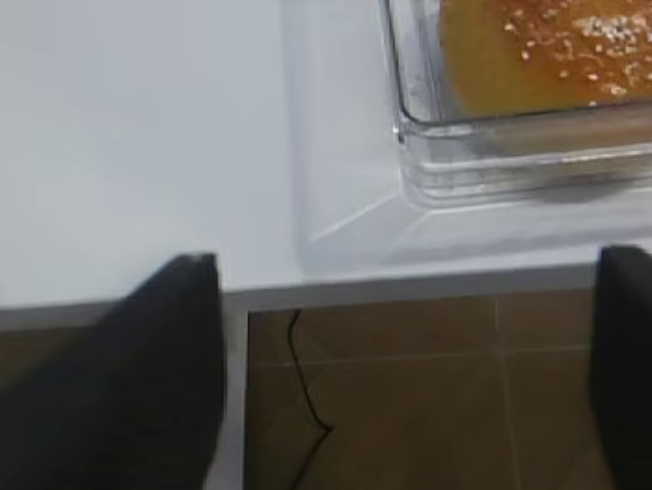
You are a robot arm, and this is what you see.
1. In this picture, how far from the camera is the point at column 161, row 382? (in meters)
~0.098 meters
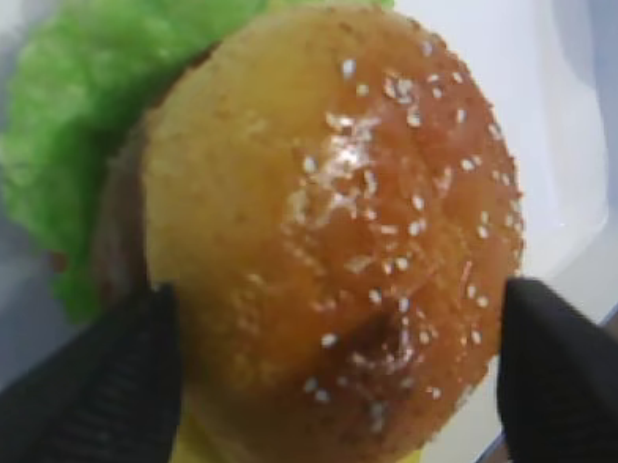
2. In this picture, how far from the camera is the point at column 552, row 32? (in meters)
~0.290 meters
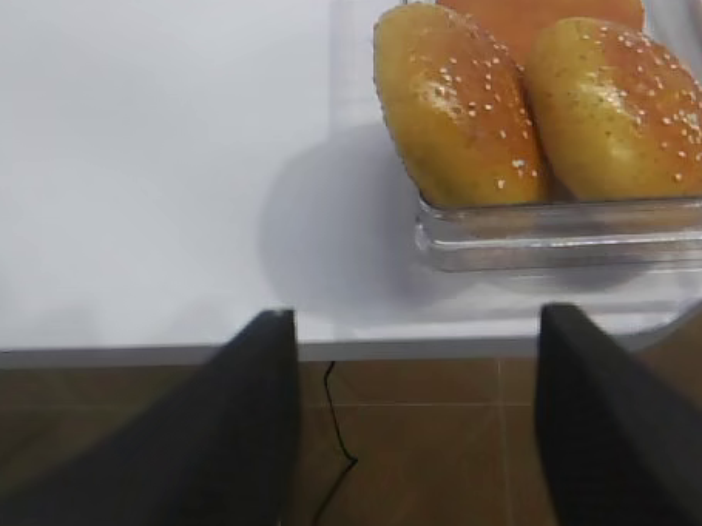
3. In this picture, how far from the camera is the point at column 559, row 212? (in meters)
~0.246 meters
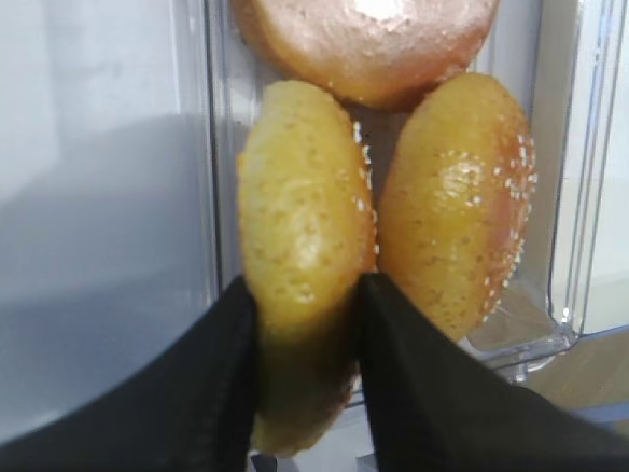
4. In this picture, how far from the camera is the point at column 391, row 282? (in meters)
~0.113 meters
